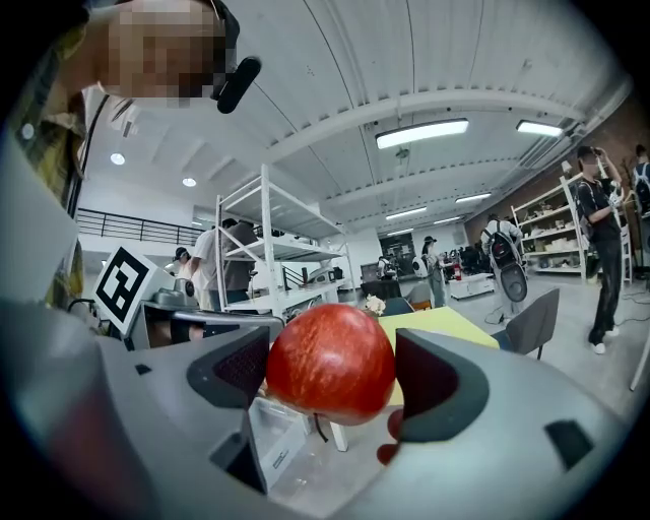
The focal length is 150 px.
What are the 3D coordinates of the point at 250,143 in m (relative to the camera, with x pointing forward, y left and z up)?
(1.540, 0.983, 1.393)

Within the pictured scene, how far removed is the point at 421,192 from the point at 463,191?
166.7 cm

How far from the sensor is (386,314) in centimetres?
129.9

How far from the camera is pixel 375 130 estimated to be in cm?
171.8

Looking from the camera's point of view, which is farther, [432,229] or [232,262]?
[432,229]

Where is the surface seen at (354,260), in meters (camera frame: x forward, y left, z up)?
(6.272, -1.078, -0.227)

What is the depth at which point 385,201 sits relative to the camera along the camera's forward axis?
419.2 cm

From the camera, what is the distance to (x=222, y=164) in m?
2.029

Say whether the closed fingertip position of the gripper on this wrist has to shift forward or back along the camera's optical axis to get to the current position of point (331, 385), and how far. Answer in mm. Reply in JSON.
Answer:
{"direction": "back", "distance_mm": 49}

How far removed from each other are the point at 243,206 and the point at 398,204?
4616mm

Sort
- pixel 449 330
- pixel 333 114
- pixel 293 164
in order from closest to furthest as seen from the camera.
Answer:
pixel 449 330 < pixel 333 114 < pixel 293 164

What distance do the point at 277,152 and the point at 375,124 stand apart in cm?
134.2

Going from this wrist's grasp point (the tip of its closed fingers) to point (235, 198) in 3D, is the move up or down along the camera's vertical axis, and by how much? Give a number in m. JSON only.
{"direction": "up", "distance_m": 0.541}

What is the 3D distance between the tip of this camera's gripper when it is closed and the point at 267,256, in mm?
874

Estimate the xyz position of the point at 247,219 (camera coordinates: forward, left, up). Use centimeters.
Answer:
(150.4, 87.4, 37.7)

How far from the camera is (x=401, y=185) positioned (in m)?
3.007

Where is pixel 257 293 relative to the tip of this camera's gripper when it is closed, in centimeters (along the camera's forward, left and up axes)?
(421.3, 216.1, -110.0)

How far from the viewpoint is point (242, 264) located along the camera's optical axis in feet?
4.452

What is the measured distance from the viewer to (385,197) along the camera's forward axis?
154.49 inches

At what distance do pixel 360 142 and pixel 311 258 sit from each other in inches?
75.00

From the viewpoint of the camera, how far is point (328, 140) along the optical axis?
1.858 metres

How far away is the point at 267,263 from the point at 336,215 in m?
4.025

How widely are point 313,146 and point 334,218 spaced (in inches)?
103.28

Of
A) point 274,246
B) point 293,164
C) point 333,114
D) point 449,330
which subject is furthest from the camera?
point 293,164

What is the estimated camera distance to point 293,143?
1.645 meters

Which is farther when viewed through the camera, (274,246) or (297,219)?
(297,219)
